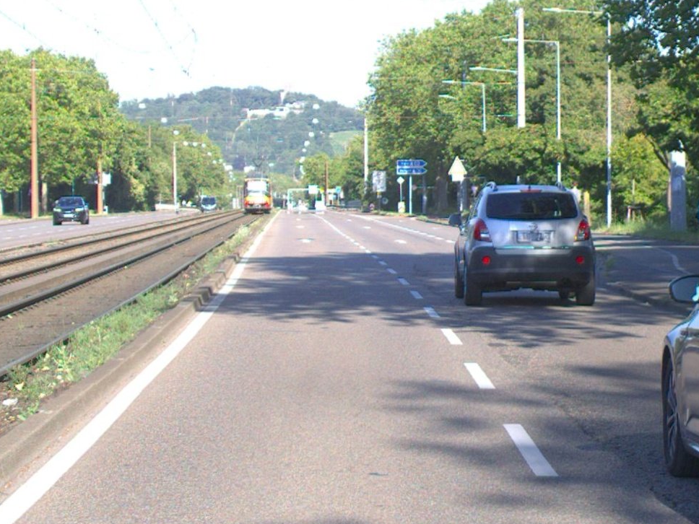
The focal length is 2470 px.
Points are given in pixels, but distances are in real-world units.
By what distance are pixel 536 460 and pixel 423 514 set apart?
264 centimetres

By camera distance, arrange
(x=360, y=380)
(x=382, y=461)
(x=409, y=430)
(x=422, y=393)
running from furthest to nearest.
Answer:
(x=360, y=380)
(x=422, y=393)
(x=409, y=430)
(x=382, y=461)

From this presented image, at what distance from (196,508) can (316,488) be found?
106 cm

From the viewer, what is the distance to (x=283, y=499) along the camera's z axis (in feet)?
41.9

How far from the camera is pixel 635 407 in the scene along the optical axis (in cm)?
1841

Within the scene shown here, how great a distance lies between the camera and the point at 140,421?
17.0 metres

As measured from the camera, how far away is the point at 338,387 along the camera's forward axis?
20166 millimetres

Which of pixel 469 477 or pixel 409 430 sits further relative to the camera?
pixel 409 430

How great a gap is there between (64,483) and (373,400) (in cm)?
581

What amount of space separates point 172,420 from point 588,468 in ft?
12.2

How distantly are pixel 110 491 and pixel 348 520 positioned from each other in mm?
1661

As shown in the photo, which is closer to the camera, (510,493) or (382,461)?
(510,493)

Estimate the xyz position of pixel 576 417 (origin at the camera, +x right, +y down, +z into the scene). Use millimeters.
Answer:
(1617, 1101, 17597)

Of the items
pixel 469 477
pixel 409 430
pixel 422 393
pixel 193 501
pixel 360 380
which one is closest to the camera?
pixel 193 501

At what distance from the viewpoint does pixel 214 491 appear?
13.0 metres

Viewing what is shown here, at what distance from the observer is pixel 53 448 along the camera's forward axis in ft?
45.9

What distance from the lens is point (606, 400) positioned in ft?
62.6

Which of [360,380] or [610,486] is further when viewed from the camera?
[360,380]

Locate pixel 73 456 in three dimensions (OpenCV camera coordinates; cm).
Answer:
(-164, 115, 1477)

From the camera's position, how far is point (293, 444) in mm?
15564

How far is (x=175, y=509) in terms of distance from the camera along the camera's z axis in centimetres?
1228

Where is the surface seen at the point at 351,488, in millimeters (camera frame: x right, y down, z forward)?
(10, 1200, 13237)

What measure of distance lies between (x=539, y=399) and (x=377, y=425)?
2.59 meters
